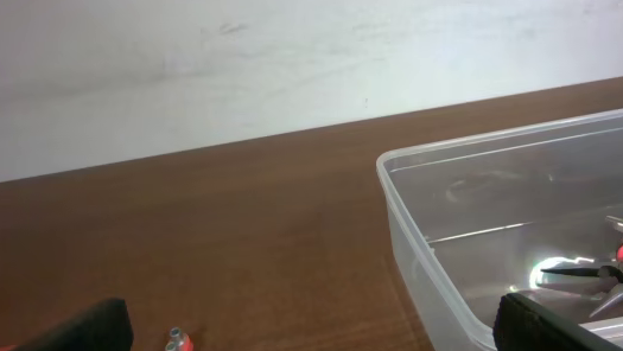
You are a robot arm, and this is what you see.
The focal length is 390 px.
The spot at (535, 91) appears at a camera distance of 640 mm.
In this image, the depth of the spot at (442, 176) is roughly 323 mm.
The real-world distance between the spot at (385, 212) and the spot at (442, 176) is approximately 102 mm.
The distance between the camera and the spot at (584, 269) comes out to 296 mm.
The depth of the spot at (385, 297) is 313 mm.
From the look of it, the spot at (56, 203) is 535 mm from the camera.
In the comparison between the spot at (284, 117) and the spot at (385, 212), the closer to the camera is the spot at (385, 212).
